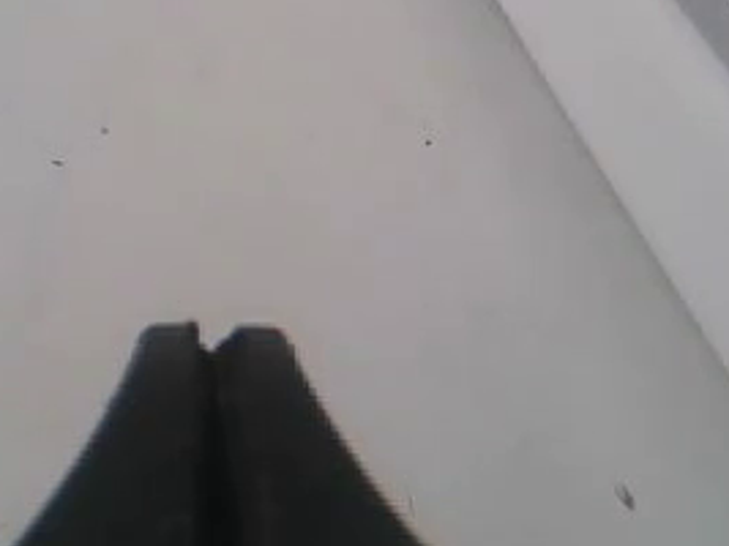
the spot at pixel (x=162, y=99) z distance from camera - 12.8 inches.
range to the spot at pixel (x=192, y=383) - 4.1 inches.
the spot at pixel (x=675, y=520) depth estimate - 10.3 inches.
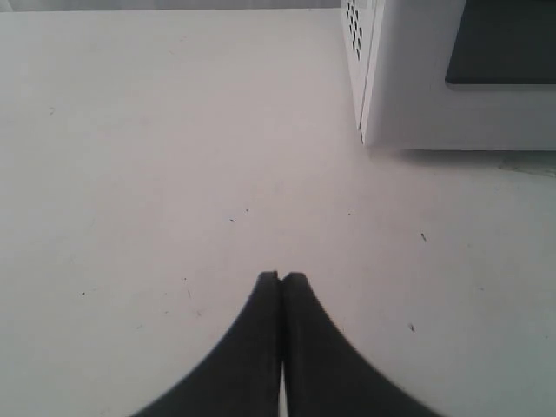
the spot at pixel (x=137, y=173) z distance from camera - 14.2 inches.
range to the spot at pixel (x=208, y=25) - 23.9 inches.
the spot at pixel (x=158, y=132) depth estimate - 16.0 inches.
